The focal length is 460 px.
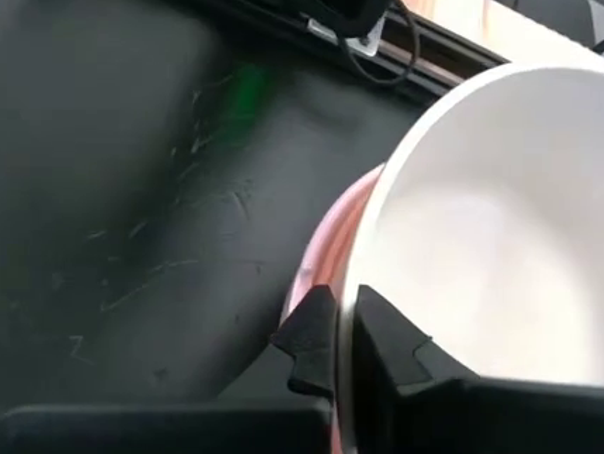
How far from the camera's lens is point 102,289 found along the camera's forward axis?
0.687 feet

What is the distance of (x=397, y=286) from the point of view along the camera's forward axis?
0.153 meters

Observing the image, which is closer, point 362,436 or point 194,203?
point 362,436

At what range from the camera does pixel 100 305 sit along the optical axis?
20.6cm

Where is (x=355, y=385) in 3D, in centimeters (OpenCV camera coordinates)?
(0.9, 2.8, 8.0)

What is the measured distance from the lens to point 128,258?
220 millimetres

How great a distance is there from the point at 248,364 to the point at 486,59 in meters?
0.303

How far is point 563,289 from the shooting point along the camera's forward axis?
0.584 feet

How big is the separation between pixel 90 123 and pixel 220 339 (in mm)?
137

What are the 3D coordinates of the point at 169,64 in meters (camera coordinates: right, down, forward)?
(-0.083, -0.101, 0.281)

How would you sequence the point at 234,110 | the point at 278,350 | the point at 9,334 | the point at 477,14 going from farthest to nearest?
the point at 477,14, the point at 234,110, the point at 9,334, the point at 278,350

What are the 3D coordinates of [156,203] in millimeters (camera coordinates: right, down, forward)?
(-77, -12, 238)

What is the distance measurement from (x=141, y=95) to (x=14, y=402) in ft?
0.567

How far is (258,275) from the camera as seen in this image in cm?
24.1

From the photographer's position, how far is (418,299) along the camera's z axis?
0.517 feet

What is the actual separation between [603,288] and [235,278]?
0.522 ft

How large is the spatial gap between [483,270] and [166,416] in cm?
15.6

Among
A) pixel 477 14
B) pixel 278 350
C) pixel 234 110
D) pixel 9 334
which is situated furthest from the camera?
pixel 477 14

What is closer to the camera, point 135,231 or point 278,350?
point 278,350

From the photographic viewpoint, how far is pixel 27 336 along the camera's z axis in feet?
0.623

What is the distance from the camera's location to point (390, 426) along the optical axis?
6.2 centimetres

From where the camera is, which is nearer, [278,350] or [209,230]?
[278,350]

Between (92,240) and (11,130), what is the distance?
74 mm
